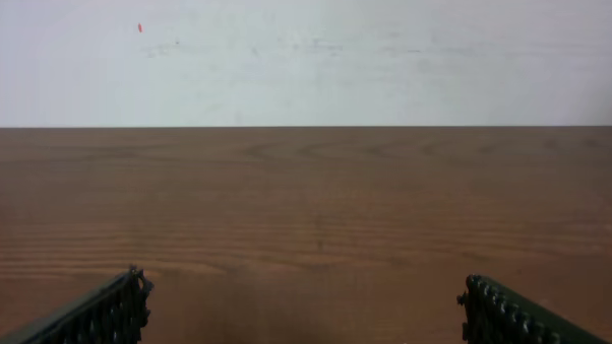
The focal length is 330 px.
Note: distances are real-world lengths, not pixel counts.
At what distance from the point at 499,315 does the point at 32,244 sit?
419mm

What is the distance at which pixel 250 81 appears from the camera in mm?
545

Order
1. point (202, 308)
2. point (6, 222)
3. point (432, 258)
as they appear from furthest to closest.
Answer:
point (6, 222) → point (432, 258) → point (202, 308)

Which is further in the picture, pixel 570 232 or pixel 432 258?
pixel 570 232

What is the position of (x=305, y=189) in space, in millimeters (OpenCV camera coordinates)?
(0, 23, 439)

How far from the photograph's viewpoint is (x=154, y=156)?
49.5 centimetres

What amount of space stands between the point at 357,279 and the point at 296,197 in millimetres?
145

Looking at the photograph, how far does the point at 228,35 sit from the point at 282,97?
128mm

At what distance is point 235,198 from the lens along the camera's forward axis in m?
0.416

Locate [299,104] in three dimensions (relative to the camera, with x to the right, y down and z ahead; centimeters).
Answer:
(-1.1, -11.8, 57.6)

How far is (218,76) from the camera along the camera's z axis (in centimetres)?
53.4

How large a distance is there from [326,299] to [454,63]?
0.491m

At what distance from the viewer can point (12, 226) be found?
359 millimetres

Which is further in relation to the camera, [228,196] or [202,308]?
[228,196]

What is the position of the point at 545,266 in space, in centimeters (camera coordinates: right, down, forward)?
(24.6, 9.7, 33.1)

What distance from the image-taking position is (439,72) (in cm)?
58.7

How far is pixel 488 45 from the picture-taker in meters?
0.574

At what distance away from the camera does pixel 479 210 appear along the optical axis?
1.346ft

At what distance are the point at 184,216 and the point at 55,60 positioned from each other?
34.0 cm

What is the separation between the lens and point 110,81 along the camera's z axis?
1.709 ft

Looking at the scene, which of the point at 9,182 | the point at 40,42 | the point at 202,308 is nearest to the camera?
the point at 202,308

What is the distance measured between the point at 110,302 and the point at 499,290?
94mm
